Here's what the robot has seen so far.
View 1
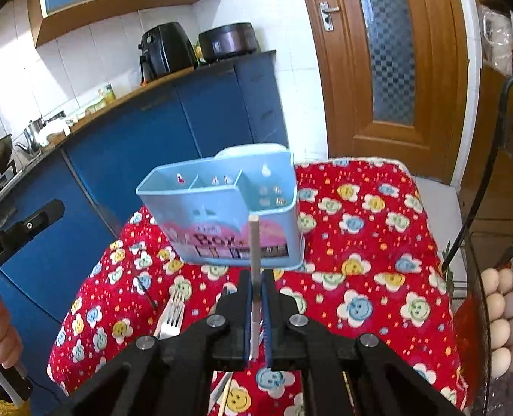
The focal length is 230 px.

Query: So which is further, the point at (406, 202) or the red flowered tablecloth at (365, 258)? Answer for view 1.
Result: point at (406, 202)
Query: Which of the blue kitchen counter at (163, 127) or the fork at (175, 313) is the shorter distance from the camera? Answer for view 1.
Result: fork
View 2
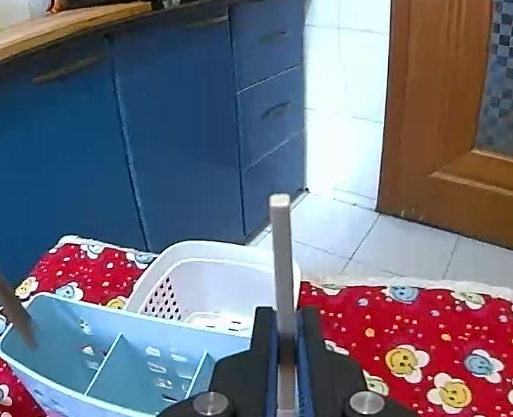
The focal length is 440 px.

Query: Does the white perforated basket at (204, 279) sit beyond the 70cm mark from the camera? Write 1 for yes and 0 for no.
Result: 0
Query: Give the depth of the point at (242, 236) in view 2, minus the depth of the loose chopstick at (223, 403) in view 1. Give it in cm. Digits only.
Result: 119.0
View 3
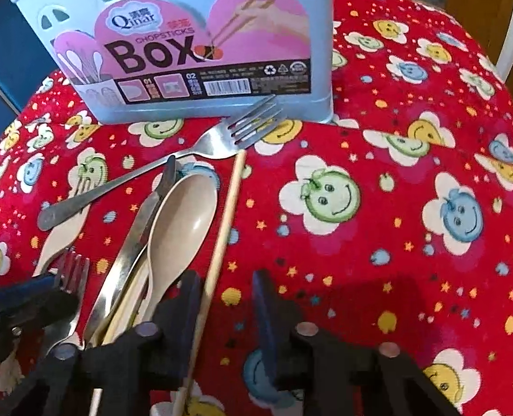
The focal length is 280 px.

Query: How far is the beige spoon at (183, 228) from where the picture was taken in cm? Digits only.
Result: 13.1
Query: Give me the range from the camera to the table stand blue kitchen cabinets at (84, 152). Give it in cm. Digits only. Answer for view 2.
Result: 77.0
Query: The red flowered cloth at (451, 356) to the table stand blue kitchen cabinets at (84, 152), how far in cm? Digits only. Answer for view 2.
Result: 69.8
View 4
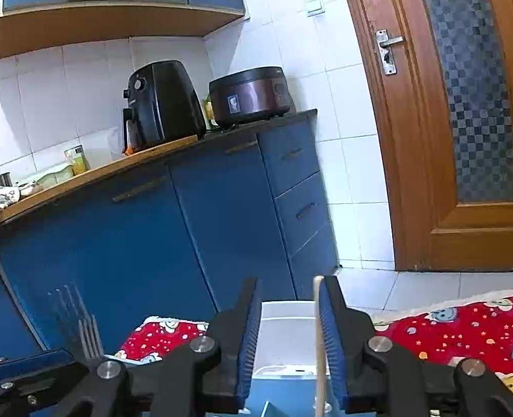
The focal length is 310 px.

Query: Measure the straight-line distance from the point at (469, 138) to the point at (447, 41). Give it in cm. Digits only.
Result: 37.5
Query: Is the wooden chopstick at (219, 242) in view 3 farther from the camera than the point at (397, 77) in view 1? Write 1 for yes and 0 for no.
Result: 0
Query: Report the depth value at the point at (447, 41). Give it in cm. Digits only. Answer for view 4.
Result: 85.4
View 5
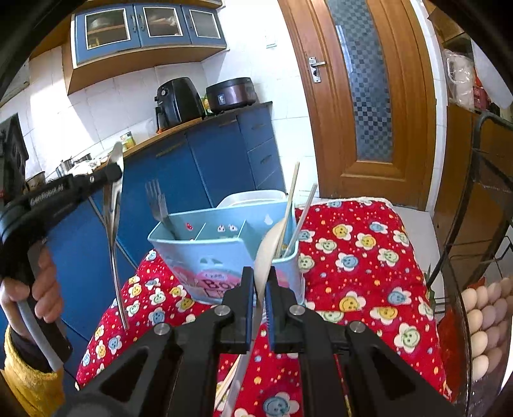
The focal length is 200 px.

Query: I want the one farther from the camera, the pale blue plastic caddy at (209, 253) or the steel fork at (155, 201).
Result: steel fork
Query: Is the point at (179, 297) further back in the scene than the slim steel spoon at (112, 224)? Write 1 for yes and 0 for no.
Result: 1
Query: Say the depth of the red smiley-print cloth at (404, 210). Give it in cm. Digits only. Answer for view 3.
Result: 12.1
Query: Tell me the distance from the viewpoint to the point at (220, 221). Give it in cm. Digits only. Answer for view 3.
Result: 13.7
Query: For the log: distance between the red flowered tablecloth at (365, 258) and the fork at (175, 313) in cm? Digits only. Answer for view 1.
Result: 25.8
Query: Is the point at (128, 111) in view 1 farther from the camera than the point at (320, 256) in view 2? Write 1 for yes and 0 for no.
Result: 0
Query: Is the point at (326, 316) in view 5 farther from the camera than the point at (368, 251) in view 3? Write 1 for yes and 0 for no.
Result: 1
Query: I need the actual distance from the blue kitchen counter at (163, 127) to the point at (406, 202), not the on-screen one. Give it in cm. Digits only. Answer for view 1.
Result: 76.7
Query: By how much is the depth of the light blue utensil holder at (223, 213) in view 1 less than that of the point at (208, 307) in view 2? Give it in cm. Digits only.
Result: 18.2
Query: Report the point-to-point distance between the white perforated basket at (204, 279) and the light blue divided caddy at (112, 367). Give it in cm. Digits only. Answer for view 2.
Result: 16.0
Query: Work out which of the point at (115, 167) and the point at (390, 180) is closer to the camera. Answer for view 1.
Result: point at (390, 180)
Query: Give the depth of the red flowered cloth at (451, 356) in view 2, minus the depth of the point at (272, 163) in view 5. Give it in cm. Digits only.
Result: -104.2
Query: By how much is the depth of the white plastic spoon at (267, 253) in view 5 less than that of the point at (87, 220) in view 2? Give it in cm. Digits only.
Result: 70.5
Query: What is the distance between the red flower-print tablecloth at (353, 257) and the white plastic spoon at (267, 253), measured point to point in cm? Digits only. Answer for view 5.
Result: 24.4
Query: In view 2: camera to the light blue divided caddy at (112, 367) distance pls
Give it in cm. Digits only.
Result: 25.5
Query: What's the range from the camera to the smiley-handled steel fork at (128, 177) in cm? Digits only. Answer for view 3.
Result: 15.1
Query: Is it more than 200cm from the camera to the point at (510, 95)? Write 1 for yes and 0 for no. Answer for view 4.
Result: 0
